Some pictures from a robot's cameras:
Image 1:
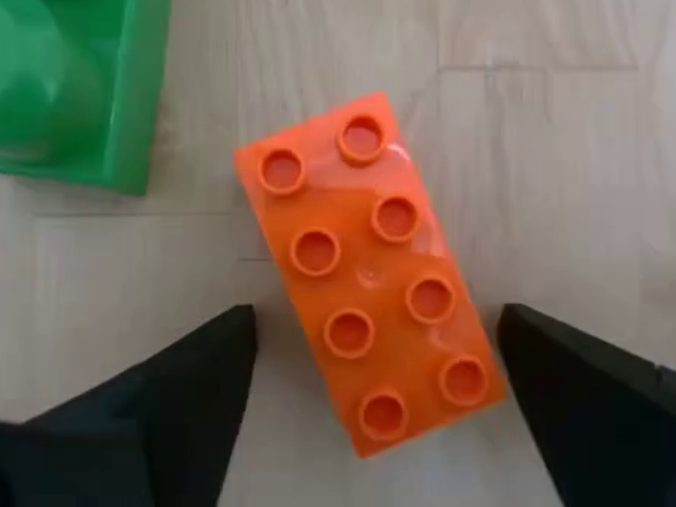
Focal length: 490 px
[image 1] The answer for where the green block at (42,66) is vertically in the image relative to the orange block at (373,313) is up.
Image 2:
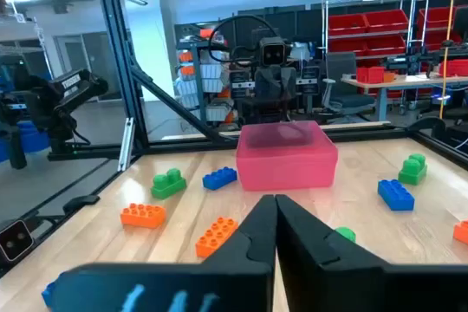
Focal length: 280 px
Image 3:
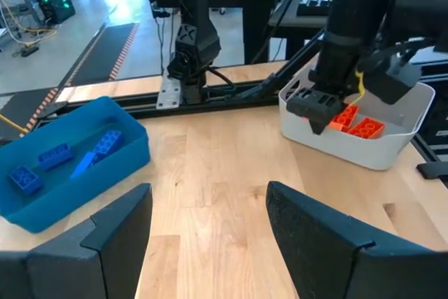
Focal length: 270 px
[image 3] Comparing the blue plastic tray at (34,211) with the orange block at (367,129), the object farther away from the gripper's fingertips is the orange block.
